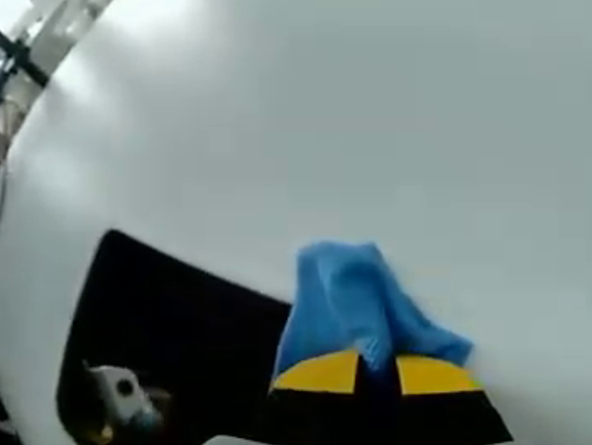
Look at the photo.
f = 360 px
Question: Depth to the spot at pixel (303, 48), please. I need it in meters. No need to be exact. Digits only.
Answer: 0.24

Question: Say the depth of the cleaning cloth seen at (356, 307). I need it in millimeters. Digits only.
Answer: 116

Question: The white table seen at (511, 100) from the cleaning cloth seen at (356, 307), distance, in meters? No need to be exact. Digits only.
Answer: 0.13

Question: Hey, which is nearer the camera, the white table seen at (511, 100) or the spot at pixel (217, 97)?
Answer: white table seen at (511, 100)

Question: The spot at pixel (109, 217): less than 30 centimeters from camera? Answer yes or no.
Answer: Yes.

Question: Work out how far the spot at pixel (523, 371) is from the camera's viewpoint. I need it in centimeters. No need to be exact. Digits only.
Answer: 11

